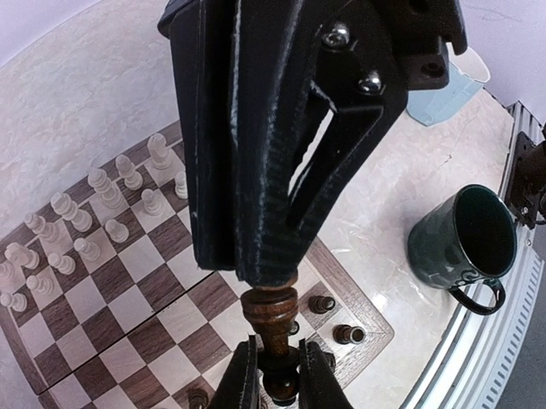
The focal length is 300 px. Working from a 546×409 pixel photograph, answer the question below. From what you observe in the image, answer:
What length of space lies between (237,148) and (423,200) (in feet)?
1.047

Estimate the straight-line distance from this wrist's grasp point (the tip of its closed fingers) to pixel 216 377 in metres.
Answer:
0.141

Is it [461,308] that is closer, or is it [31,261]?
[31,261]

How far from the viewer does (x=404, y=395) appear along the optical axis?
0.234 m

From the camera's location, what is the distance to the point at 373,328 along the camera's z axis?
0.234m

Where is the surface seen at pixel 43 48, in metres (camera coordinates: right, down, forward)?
(-0.361, -0.245, 0.331)

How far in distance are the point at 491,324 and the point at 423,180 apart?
198 mm

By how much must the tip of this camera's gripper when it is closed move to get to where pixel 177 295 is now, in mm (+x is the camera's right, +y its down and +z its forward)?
(-76, 20, 126)

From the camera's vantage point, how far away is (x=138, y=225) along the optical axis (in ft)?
0.775

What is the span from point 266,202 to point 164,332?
0.195m

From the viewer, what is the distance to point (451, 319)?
271 millimetres

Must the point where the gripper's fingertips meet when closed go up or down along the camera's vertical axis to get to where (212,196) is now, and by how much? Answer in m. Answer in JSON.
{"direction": "up", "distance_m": 0.053}

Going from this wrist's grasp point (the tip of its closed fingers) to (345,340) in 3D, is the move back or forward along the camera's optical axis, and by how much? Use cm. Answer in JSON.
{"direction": "forward", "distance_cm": 11.8}

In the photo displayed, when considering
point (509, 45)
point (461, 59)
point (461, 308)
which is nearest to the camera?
point (461, 308)

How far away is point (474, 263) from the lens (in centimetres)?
26.3

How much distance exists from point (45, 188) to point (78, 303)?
140mm

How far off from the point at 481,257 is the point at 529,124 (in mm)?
436

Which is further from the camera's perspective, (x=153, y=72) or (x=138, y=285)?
(x=153, y=72)

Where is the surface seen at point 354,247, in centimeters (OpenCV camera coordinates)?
(7.9, 4.2, 28.6)

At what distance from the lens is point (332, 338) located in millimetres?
226

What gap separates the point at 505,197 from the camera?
35.1 centimetres

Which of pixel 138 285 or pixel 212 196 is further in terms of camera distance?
pixel 138 285

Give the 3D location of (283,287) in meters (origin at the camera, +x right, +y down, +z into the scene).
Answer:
(0.003, 0.024, 0.084)

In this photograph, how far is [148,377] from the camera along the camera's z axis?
19.2cm

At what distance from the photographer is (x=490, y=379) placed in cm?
24.5

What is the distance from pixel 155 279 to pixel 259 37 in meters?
0.213

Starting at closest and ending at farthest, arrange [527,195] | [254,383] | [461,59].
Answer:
1. [254,383]
2. [461,59]
3. [527,195]
